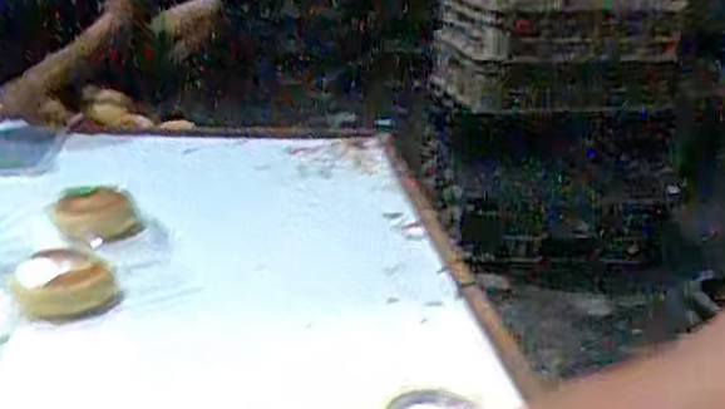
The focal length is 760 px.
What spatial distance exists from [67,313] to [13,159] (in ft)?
1.673

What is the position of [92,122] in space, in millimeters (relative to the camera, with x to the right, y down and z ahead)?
(-535, -163, 1511)

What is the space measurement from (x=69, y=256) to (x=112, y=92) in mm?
698

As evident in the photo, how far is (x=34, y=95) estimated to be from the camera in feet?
5.102

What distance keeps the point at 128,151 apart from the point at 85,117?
34.1 cm

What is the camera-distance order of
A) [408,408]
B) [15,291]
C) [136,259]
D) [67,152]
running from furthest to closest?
1. [67,152]
2. [136,259]
3. [15,291]
4. [408,408]

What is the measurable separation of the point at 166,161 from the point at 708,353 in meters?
1.077

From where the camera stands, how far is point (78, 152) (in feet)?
3.958

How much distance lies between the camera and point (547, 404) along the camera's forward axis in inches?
8.32

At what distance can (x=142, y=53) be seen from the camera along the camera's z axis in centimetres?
137.2

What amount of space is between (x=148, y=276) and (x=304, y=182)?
320 millimetres

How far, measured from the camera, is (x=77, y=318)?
755mm

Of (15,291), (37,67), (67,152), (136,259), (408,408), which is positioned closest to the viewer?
(408,408)

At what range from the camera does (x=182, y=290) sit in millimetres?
906

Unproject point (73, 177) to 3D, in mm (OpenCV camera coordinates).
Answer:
(-431, -40, 1138)

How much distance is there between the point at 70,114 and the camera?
5.024 ft

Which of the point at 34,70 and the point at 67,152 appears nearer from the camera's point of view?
the point at 67,152

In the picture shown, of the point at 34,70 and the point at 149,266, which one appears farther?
the point at 34,70

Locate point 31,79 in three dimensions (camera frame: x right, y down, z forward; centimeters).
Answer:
(-66.0, -24.9, 152.3)

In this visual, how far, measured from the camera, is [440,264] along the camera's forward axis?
89.0cm

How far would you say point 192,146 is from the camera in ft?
3.964

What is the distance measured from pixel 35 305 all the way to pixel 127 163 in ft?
1.601

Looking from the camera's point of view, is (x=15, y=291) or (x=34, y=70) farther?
(x=34, y=70)
